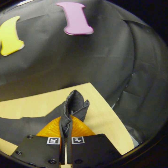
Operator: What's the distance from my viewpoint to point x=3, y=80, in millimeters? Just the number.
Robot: 274
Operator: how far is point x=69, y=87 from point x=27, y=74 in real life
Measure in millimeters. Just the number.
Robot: 301
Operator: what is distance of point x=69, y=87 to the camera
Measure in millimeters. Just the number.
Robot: 523
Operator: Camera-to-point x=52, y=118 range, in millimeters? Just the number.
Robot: 285
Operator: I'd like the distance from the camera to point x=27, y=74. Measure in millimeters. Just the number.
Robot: 341
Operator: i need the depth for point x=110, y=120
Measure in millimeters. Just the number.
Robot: 280
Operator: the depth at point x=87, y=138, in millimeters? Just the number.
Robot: 63
